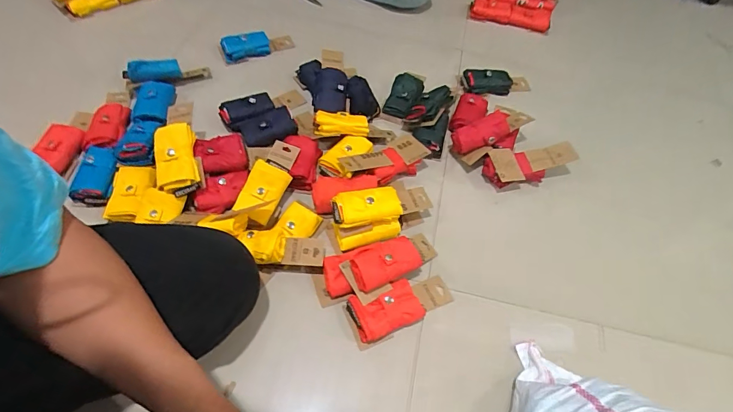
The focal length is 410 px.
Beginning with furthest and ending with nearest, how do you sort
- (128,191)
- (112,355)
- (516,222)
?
(516,222), (128,191), (112,355)

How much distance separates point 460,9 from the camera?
3.395 ft

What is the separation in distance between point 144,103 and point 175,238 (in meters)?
0.377

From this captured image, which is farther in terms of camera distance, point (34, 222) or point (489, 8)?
point (489, 8)

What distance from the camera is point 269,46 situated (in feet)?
2.826

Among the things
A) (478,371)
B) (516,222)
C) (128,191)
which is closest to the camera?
(478,371)

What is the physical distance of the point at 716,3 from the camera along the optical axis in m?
1.125

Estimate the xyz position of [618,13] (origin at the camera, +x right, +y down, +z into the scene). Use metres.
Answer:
(0.677, -0.517, 1.095)

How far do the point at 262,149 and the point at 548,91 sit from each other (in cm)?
62.3

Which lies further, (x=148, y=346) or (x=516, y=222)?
(x=516, y=222)

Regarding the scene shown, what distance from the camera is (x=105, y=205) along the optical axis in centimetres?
64.6

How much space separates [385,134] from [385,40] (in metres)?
0.357

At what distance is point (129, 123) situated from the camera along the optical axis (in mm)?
720

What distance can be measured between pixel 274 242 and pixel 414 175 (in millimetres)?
290

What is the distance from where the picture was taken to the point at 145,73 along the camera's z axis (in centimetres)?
75.5

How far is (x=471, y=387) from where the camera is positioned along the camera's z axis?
0.557 m

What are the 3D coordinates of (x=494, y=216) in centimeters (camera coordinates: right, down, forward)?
(23.0, 1.8, 73.1)

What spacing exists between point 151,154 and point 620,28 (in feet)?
3.720

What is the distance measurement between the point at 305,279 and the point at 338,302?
0.205 feet

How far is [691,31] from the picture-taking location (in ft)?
3.405

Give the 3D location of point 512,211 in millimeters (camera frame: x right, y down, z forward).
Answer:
(264, 10, 735)

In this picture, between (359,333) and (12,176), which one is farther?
(359,333)

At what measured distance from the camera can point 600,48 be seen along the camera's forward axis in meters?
0.991
